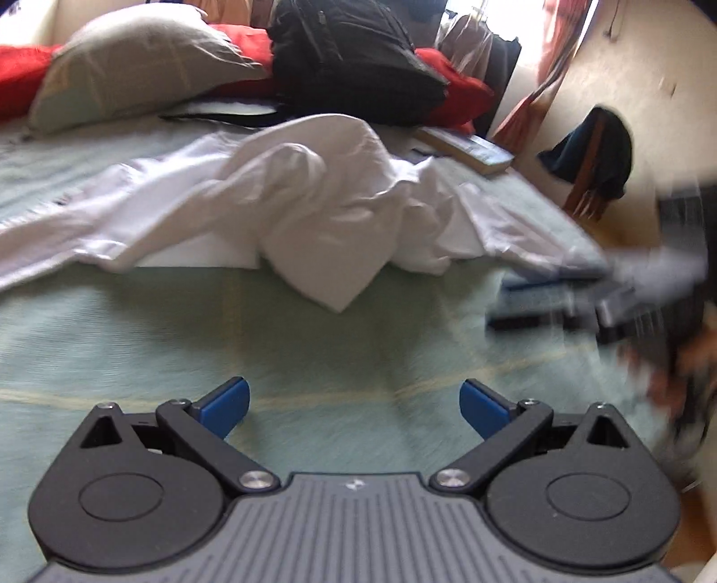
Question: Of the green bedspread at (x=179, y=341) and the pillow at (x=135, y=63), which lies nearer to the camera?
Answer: The green bedspread is closer to the camera.

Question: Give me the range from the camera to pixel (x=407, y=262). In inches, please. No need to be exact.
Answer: 10 in or so.

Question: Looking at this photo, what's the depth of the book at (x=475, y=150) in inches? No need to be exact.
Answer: Estimated at 26 in.

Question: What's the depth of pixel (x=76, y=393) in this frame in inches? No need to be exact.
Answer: Pixel (x=76, y=393) sits about 5 in away.

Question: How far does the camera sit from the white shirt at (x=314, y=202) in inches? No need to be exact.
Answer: The depth is 8 in.

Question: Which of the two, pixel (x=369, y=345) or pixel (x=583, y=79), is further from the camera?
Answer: Farther: pixel (x=583, y=79)

